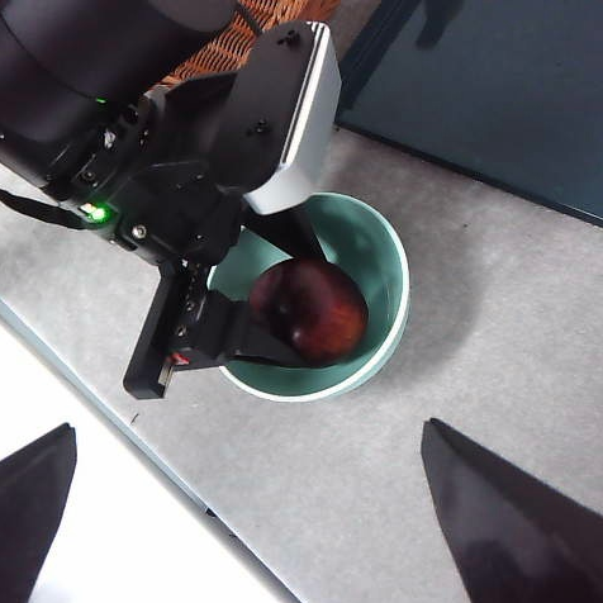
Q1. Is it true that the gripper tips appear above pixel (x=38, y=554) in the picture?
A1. yes

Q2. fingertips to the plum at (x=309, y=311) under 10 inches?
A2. yes

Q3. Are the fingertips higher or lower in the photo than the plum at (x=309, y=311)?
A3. lower

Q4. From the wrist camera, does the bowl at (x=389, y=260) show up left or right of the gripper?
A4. right

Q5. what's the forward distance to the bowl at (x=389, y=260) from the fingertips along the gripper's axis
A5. 18.7 centimeters

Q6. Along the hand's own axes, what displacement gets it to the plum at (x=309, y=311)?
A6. right: 3.1 centimeters, down: 3.9 centimeters, forward: 17.0 centimeters

